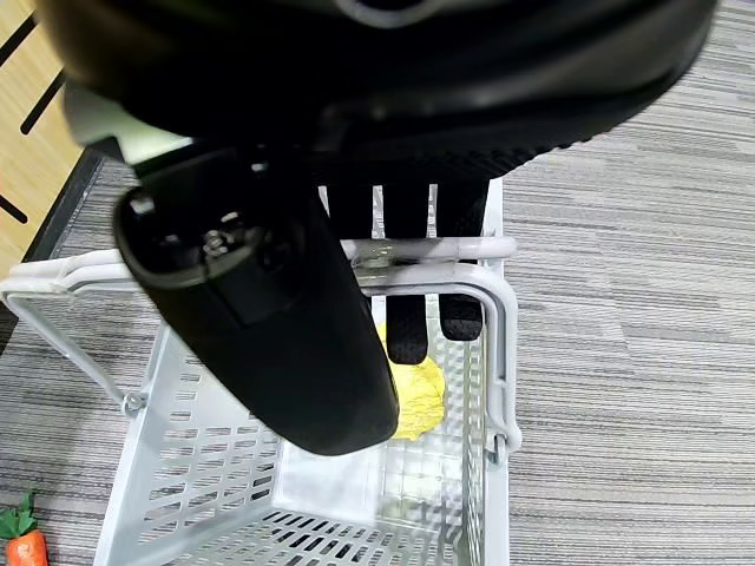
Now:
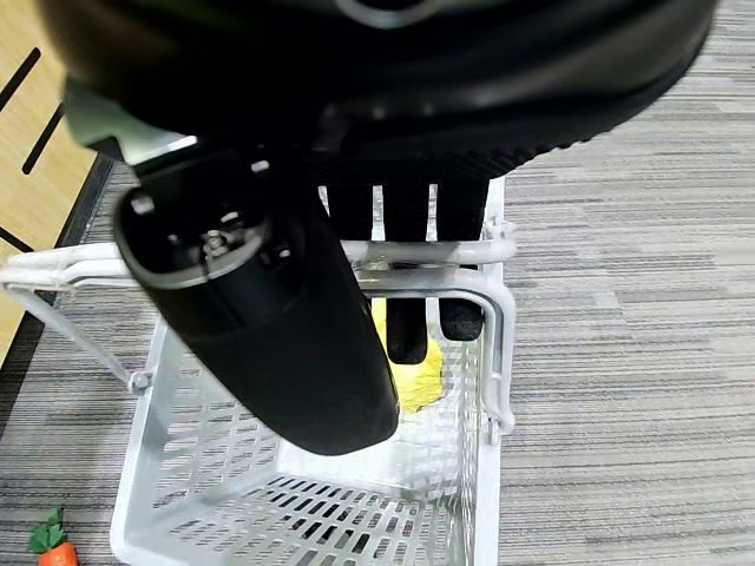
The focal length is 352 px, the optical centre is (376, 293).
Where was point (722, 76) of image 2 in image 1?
[743, 115]
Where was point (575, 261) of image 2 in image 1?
[584, 288]
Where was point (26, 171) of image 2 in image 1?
[25, 131]
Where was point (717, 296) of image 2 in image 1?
[720, 339]
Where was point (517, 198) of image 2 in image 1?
[532, 216]
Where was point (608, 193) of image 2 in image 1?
[623, 223]
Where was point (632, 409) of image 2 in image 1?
[628, 446]
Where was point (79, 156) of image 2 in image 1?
hidden
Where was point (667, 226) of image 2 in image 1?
[677, 263]
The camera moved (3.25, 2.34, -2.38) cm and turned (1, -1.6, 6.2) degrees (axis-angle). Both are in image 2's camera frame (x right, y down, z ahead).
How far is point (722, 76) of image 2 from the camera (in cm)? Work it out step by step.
Match in image 1: (743, 115)
Lens distortion: too large to triangulate
Depth by eye: about 108.0 cm
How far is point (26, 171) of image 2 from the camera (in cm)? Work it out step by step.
Match in image 1: (25, 131)
Lens distortion: small
Corrected for the turn = (25, 131) rotated by (-1, 1.6, -6.2) degrees = (32, 180)
Parallax in y = 180 - 171 = 9 px, too small to triangulate
Depth by eye: about 66.6 cm
